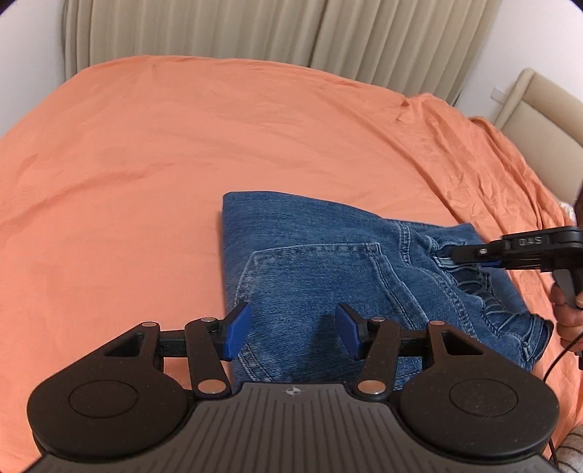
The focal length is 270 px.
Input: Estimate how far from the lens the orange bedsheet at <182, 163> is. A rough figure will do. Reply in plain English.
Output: The orange bedsheet at <182, 163> has a depth from the camera of 299 millimetres.
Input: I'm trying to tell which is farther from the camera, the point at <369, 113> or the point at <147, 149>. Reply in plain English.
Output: From the camera's viewpoint, the farther of the point at <369, 113> and the point at <147, 149> is the point at <369, 113>.
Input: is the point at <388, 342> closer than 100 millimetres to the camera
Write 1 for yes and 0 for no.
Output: 1
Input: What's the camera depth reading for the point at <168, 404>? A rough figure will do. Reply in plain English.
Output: Judging by eye, the point at <168, 404> is 50 millimetres from the camera.
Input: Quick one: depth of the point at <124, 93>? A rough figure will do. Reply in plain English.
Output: The point at <124, 93> has a depth from the camera of 400 millimetres.
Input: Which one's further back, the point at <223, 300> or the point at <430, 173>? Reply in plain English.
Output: Between the point at <430, 173> and the point at <223, 300>, the one that lies farther from the camera is the point at <430, 173>.
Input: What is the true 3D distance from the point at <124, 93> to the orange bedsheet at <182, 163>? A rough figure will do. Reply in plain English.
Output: The estimated distance from the orange bedsheet at <182, 163> to the point at <124, 93> is 295 millimetres.
